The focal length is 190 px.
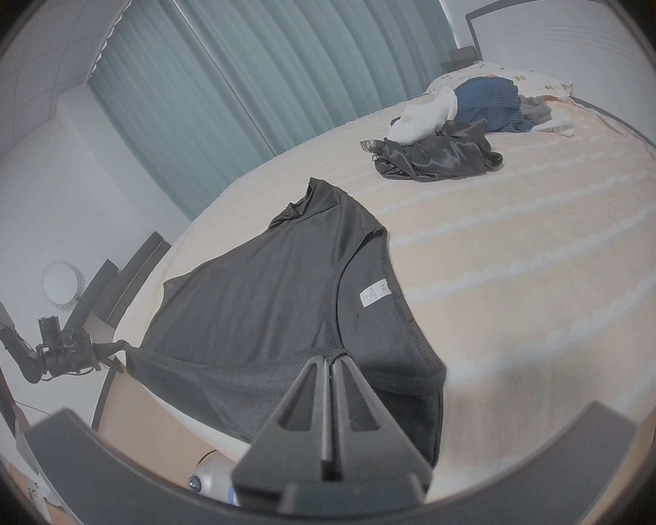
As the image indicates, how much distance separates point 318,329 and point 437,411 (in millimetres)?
126

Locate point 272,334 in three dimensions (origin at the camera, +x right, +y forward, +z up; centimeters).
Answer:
(-6.2, 20.4, -8.1)

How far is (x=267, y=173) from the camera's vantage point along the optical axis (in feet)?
3.007

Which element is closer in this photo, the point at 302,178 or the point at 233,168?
the point at 302,178

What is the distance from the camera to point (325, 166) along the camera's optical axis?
1.811 feet

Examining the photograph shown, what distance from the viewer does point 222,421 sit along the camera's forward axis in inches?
5.81

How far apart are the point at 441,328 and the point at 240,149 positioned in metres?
1.996

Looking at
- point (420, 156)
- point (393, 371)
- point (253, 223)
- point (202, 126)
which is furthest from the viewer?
point (202, 126)

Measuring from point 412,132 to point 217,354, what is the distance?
488 millimetres

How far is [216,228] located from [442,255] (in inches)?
28.95

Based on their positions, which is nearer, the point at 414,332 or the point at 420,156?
the point at 414,332

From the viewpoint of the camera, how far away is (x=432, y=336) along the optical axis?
0.463 ft

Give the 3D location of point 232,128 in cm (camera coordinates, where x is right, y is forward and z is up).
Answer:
(-85.2, 138.0, 120.0)

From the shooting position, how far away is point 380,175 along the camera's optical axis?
1.181ft

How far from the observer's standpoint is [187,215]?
2.212m

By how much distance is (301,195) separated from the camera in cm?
47.1

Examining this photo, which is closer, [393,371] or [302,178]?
[393,371]

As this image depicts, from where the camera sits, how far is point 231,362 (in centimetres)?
19.7

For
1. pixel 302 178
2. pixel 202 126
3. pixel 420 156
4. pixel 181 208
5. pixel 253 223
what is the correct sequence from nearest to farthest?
pixel 420 156, pixel 253 223, pixel 302 178, pixel 202 126, pixel 181 208

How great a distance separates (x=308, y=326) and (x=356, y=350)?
6.1 centimetres

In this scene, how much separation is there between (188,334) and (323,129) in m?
1.630

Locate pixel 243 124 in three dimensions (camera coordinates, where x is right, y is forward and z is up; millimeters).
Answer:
(-739, 1353, 1203)

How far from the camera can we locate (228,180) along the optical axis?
5.876ft
